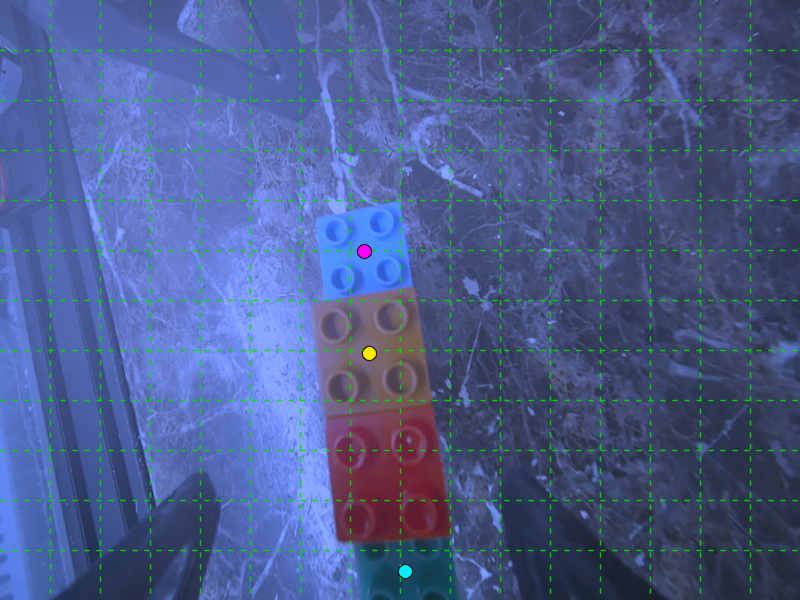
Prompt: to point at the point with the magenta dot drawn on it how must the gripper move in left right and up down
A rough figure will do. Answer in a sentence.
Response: Getting the TCP in line with the point with the magenta dot drawn on it takes 0.00 meters to the right and 0.05 meters up.

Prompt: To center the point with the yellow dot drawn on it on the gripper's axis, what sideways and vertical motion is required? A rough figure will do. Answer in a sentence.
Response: The end effector points straight at the point with the yellow dot drawn on it after shifting 0.00 meters to the right and 0.03 meters up.

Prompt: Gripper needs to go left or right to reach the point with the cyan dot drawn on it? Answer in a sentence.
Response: Measured against the claw, the point with the cyan dot drawn on it lies right.

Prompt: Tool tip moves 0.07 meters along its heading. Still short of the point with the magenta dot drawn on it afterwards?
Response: Nope.

